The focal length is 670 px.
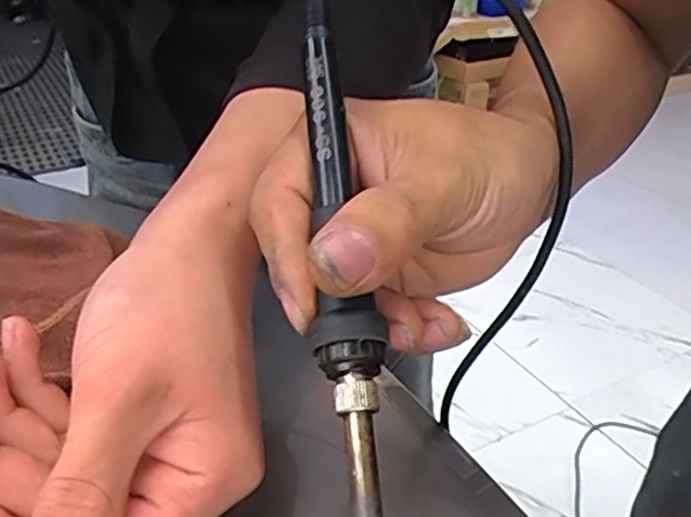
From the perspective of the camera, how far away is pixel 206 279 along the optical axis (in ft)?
0.746

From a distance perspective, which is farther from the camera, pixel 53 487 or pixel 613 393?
pixel 613 393

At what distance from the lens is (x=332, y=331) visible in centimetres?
19.0

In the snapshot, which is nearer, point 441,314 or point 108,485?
point 108,485

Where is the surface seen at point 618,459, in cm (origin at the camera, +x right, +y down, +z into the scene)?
(60.8, 45.0, 148.9)

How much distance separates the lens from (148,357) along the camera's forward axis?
0.206 metres

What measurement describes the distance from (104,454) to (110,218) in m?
0.484

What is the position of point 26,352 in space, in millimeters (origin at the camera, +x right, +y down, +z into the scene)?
(-114, 34, 240)

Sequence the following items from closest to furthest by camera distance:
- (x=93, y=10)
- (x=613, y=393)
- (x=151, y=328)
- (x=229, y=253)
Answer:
(x=151, y=328)
(x=229, y=253)
(x=93, y=10)
(x=613, y=393)

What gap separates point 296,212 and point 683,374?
1.893m

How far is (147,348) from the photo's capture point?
207 mm

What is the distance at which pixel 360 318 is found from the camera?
0.193 m

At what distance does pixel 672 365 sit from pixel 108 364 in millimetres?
1931

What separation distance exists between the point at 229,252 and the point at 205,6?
0.310m

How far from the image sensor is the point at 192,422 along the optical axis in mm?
211

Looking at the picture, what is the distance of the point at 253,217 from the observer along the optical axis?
220mm

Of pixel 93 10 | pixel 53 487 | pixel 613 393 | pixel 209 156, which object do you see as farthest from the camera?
pixel 613 393

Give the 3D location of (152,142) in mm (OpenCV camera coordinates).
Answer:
(-158, -95, 555)

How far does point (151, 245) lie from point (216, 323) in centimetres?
3.6

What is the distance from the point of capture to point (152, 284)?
8.65 inches

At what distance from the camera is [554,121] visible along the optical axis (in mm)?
270

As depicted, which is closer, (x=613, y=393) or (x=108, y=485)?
(x=108, y=485)

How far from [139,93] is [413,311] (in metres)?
0.382
